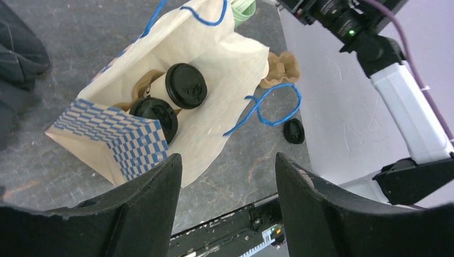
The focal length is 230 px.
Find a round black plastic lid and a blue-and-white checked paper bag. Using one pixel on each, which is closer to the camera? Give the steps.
Round black plastic lid: at (294, 129), depth ≈ 82.5 cm
Blue-and-white checked paper bag: at (115, 140), depth ≈ 32.6 cm
Compare the depths: 32.6 < 82.5
Closer to the camera: blue-and-white checked paper bag
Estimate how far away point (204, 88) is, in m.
0.456
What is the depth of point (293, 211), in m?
0.106
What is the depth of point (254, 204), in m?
0.672
